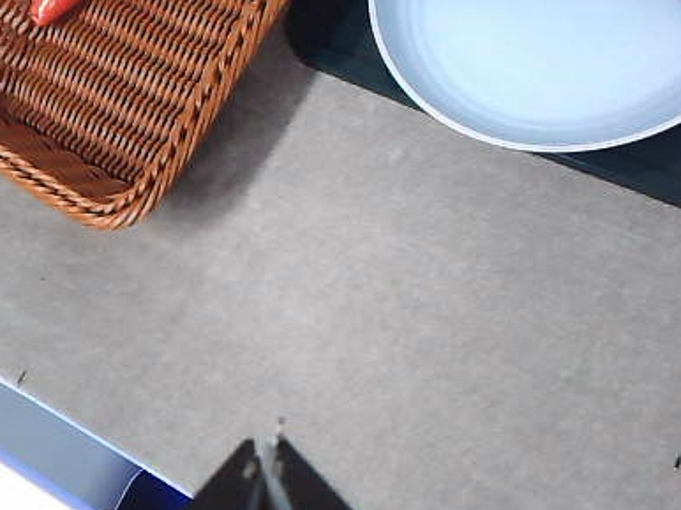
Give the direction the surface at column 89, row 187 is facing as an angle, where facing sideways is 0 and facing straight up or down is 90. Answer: 27 degrees
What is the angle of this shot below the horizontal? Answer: 69 degrees
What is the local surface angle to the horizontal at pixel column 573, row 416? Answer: 0 degrees
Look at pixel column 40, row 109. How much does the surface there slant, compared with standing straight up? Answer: 86 degrees
